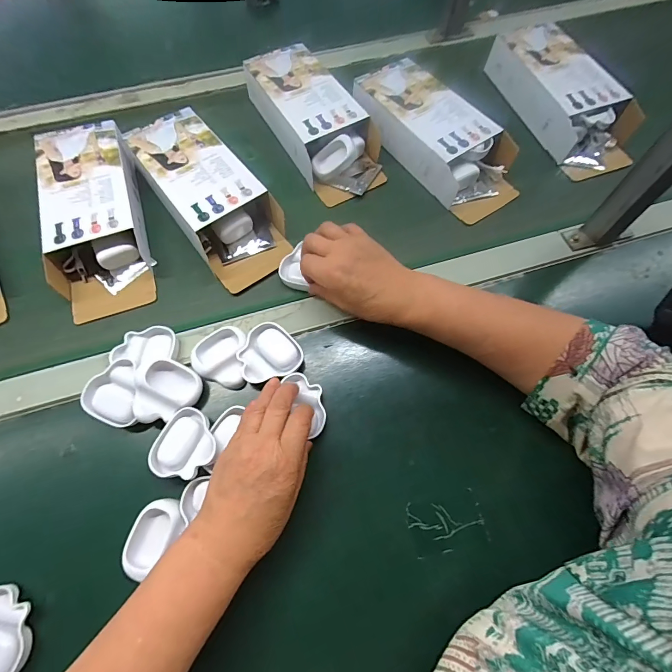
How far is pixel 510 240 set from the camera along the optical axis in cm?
45.0

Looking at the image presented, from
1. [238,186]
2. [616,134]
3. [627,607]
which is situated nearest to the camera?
[627,607]

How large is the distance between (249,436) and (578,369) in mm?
282

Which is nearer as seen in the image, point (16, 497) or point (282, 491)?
point (282, 491)

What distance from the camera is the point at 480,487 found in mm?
344

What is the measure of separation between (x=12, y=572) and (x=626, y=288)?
665 mm

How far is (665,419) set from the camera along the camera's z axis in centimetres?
25.1

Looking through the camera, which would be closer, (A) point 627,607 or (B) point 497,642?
(A) point 627,607

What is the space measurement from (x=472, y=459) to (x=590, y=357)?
140mm

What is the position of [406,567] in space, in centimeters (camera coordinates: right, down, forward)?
(6.2, 20.4, 32.0)

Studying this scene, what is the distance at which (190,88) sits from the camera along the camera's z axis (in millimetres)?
544

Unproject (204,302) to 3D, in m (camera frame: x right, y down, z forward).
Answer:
(-0.153, -0.040, 0.425)

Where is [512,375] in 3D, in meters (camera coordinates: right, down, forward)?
(0.168, 0.037, 0.346)

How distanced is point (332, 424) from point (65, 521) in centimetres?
26.2

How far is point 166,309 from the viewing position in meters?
0.42

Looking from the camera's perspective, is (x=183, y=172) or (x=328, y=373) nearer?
(x=328, y=373)

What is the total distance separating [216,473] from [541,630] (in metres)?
0.24

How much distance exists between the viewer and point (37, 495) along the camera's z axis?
1.119 feet

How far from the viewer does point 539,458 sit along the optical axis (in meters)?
0.35

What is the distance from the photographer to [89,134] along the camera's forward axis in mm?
448

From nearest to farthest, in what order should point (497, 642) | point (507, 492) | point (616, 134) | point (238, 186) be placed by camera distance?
point (497, 642) < point (507, 492) < point (238, 186) < point (616, 134)

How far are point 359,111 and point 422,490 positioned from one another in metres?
0.45

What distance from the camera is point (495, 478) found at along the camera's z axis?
0.35 meters
